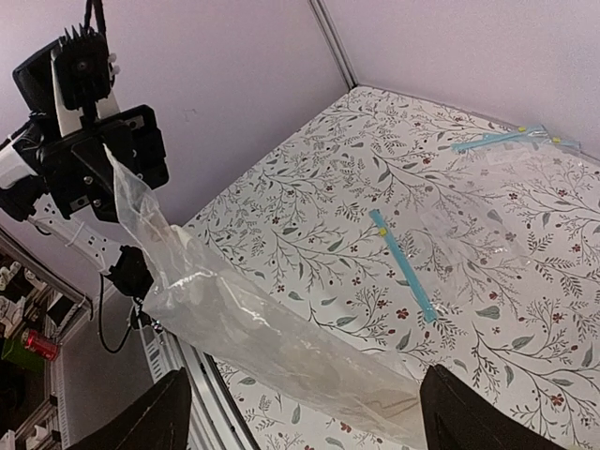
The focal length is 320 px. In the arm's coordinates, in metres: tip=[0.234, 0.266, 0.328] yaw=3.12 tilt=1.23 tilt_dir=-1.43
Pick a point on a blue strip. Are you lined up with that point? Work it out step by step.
Blue strip: pixel (429, 314)
Spot straight below the gripper: (417, 434)
Error right in the image ≈ 0.043 m
Error up in the image ≈ 0.156 m
Image right, in the arm's axes = (cos(yaw), sin(yaw)) = (cos(3.12), sin(3.12)) = (-1.000, 0.022)
Image up, in the arm's axes = (-sin(yaw), cos(yaw)) = (-0.022, -1.000)
Move = error right · image right + error up · image up = 0.043 · (-1.000, 0.022) + 0.156 · (-0.022, -1.000) = (-0.046, -0.155) m
New position = tip + move = (0.234, 0.266) + (-0.046, -0.155) = (0.188, 0.111) m
Length of the move = √((-0.046)² + (-0.155)²) = 0.162 m
Lined up (within 0.02 m)? 0.162 ≥ 0.02, so no
